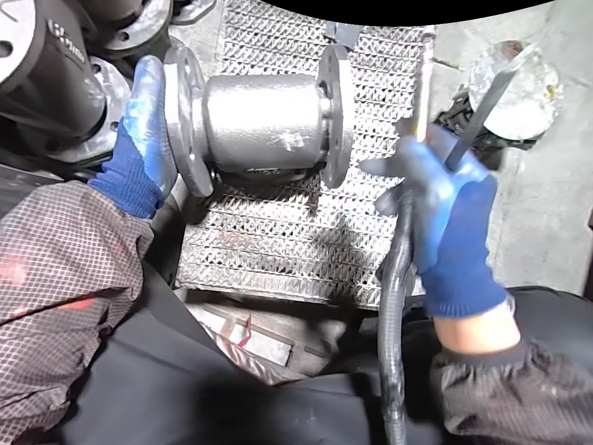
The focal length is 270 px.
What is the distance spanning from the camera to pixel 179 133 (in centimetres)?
27.3

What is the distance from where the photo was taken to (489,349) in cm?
20.0

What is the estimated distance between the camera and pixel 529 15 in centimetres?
70.6

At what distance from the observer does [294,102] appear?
1.013 ft

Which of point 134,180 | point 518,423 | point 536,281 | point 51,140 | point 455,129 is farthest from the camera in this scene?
point 536,281

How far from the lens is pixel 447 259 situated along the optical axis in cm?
20.4

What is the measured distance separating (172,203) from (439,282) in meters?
0.570

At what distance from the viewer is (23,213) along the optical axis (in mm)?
204

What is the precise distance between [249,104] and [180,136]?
0.086 meters

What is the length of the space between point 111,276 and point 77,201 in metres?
0.066

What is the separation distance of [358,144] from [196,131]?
0.284 meters

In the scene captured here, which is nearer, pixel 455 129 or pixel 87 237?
pixel 87 237

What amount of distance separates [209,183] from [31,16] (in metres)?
0.230

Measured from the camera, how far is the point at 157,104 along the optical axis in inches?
9.95

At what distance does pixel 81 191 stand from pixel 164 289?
18.3 cm

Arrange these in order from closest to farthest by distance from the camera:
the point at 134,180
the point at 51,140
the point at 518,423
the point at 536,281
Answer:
the point at 518,423
the point at 134,180
the point at 51,140
the point at 536,281

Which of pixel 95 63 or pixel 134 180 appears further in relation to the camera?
pixel 95 63

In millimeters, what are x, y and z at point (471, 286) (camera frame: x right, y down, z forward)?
(131, 48, 200)

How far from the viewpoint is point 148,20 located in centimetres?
44.3

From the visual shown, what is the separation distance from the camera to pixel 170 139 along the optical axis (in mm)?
271

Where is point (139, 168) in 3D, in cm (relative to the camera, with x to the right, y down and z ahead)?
(-14.4, -5.0, 24.5)

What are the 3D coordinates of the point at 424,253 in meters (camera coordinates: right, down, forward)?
(0.104, 0.025, 0.215)

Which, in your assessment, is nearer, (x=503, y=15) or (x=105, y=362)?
(x=105, y=362)
